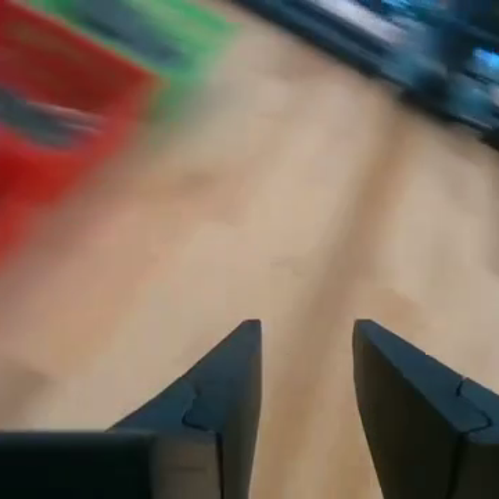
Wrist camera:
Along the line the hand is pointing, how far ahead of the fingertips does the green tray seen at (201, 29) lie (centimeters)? 33.7 cm
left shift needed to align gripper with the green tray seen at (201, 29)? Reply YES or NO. YES
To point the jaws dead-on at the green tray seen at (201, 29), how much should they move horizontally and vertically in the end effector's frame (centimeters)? 7.4 cm to the left, then 10.6 cm up
